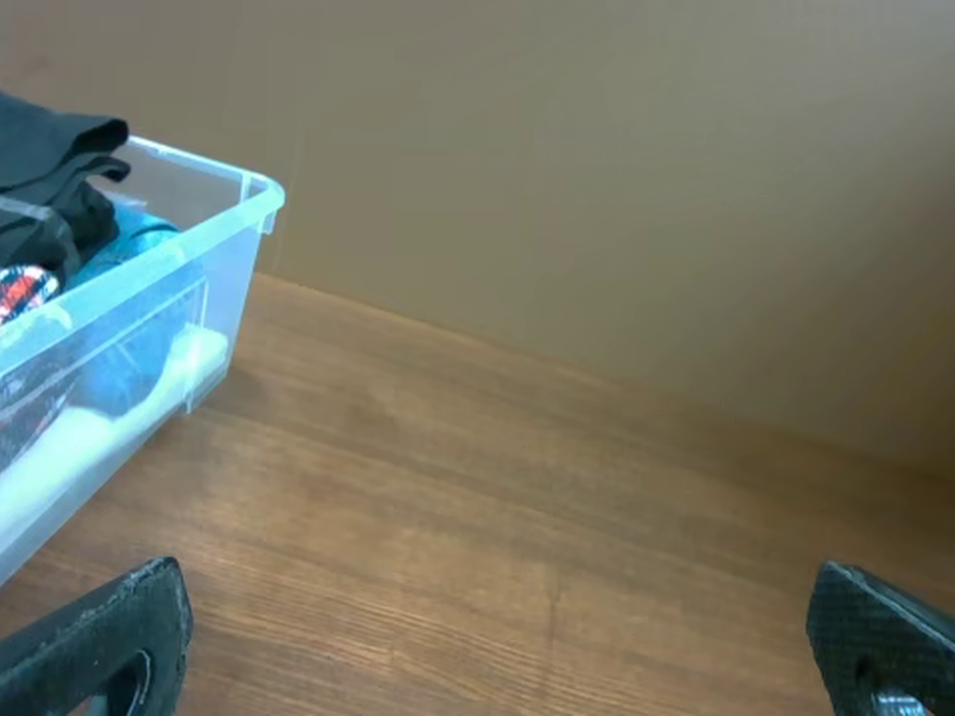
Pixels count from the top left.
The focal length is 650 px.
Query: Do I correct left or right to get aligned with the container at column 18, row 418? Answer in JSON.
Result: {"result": "left"}
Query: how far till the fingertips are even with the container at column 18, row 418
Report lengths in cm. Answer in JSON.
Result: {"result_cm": 13.6}
